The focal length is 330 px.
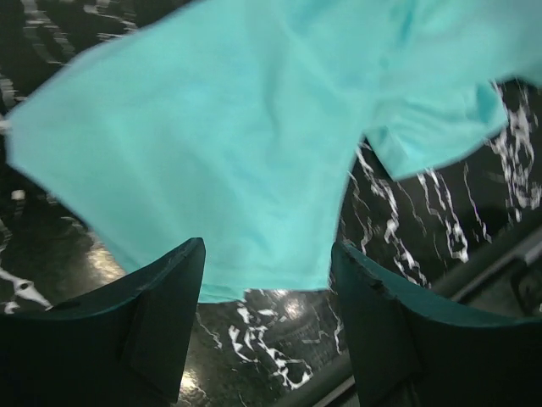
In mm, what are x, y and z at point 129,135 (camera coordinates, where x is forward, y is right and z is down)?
(230, -100, -50)

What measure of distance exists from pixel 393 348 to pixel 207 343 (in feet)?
0.744

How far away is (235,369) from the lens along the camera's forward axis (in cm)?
28.2

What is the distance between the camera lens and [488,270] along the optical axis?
14.02 inches

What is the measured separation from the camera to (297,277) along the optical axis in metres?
0.288

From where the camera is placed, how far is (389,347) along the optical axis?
8.1 cm

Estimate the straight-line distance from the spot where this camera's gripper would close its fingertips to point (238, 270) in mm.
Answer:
130

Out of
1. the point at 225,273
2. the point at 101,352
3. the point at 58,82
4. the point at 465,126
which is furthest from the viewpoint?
the point at 465,126

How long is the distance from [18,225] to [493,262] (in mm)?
443

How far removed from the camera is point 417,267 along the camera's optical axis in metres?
0.329

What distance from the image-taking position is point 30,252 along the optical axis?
0.235m

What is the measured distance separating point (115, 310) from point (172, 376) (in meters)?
0.047

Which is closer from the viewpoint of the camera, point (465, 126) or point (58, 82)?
point (58, 82)

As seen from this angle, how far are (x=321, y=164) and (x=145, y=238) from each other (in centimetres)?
15.3

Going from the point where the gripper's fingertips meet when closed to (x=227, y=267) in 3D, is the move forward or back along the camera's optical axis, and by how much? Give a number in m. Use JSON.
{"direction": "forward", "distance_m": 0.121}

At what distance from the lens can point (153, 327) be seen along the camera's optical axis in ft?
0.285

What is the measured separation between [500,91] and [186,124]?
0.330 m

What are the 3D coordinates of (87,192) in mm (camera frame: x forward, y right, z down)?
(233, -131, -10)

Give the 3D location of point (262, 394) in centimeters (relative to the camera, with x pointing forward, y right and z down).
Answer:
(28.9, -0.9, 16.6)

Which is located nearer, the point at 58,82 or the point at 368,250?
the point at 58,82

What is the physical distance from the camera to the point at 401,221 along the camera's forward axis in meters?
0.321

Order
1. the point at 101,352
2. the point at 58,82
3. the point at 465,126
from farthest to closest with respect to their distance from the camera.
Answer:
the point at 465,126 → the point at 58,82 → the point at 101,352

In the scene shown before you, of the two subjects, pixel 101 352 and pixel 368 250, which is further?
pixel 368 250

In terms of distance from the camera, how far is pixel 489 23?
294 mm

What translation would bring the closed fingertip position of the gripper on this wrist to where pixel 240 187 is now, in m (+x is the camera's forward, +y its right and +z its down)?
(0.114, -0.024, -0.034)

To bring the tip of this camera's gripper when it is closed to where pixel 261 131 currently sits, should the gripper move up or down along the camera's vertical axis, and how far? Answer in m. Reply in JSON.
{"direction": "up", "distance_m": 0.079}

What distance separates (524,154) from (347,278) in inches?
13.99
